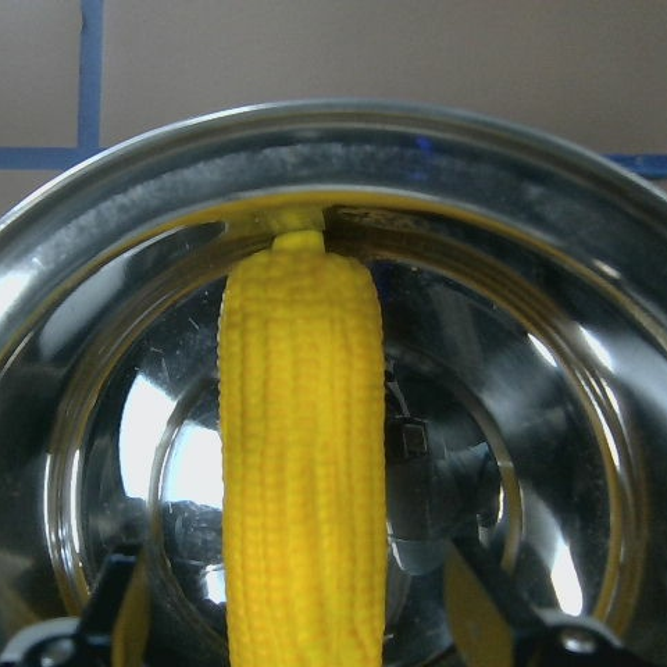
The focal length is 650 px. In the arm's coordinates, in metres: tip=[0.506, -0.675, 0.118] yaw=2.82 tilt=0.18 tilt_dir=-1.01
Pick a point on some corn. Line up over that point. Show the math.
Corn: pixel (300, 325)
Where the gripper would land: (301, 537)
Error right in the picture ≈ 0.002 m
Error up in the picture ≈ 0.061 m
Picture right, in the arm's axes = (cos(yaw), sin(yaw)) = (cos(2.82), sin(2.82)) = (-0.949, 0.316)
Picture up, in the arm's axes = (-sin(yaw), cos(yaw)) = (-0.316, -0.949)
Move = error right × picture right + error up × picture up = 0.002 × (-0.949, 0.316) + 0.061 × (-0.316, -0.949) = (-0.021, -0.057) m
Target = tip + move = (0.506, -0.675) + (-0.021, -0.057) = (0.485, -0.732) m
Distance to move = √((-0.021)² + (-0.057)²) = 0.061 m
Lined up to begin with (within 0.02 m)? 0.061 ≥ 0.02, so no
